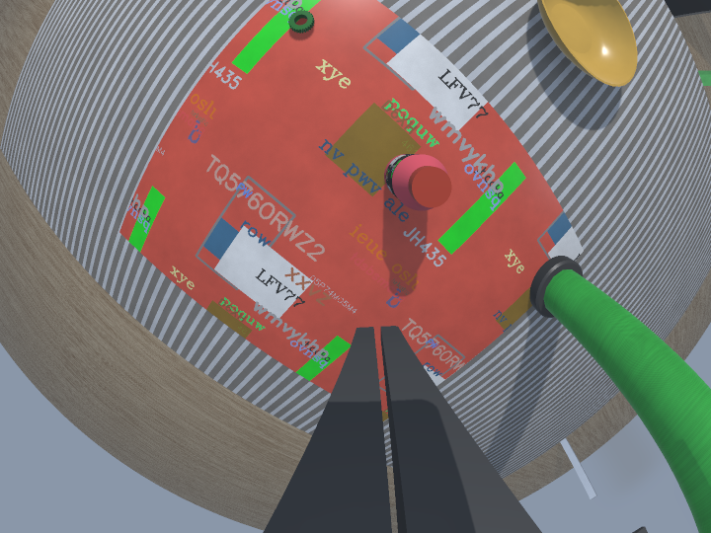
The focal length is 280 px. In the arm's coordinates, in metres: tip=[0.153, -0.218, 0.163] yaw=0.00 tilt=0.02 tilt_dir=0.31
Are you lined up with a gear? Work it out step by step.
Gear: pixel (300, 16)
Spot straight below the gripper: (360, 215)
Error right in the picture ~ -0.052 m
Error up in the picture ~ 0.224 m
Picture right, in the arm's axes = (cos(yaw), sin(yaw)) = (cos(0.00), sin(0.00)) = (1.000, 0.000)
Picture up, in the arm's axes = (-sin(yaw), cos(yaw)) = (0.000, 1.000)
Move = error right * picture right + error up * picture up = -0.052 * (1.000, 0.000) + 0.224 * (0.000, 1.000) = (-0.052, 0.224) m
New position = tip + move = (0.153, -0.218) + (-0.052, 0.224) = (0.101, 0.006) m
Length of the move = sqrt((-0.052)**2 + 0.224**2) = 0.230 m
Lined up (within 0.02 m)? 0.230 >= 0.02, so no
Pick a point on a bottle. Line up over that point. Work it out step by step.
Bottle: pixel (418, 182)
Spot straight below the gripper: (360, 215)
Error right in the picture ~ 0.039 m
Error up in the picture ~ 0.045 m
Picture right, in the arm's axes = (cos(yaw), sin(yaw)) = (cos(0.00), sin(0.00)) = (1.000, 0.000)
Picture up, in the arm's axes = (-sin(yaw), cos(yaw)) = (0.000, 1.000)
Move = error right * picture right + error up * picture up = 0.039 * (1.000, 0.000) + 0.045 * (0.000, 1.000) = (0.039, 0.045) m
New position = tip + move = (0.153, -0.218) + (0.039, 0.045) = (0.192, -0.173) m
Length of the move = sqrt(0.039**2 + 0.045**2) = 0.060 m
Lined up before moving (within 0.02 m)? 0.060 >= 0.02, so no
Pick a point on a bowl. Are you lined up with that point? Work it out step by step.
Bowl: pixel (584, 47)
Spot straight below the gripper: (360, 215)
Error right in the picture ~ 0.306 m
Error up in the picture ~ 0.239 m
Picture right, in the arm's axes = (cos(yaw), sin(yaw)) = (cos(0.00), sin(0.00)) = (1.000, 0.000)
Picture up, in the arm's axes = (-sin(yaw), cos(yaw)) = (0.000, 1.000)
Move = error right * picture right + error up * picture up = 0.306 * (1.000, 0.000) + 0.239 * (0.000, 1.000) = (0.306, 0.239) m
New position = tip + move = (0.153, -0.218) + (0.306, 0.239) = (0.459, 0.021) m
Length of the move = sqrt(0.306**2 + 0.239**2) = 0.388 m
Lined up (within 0.02 m)? 0.388 >= 0.02, so no
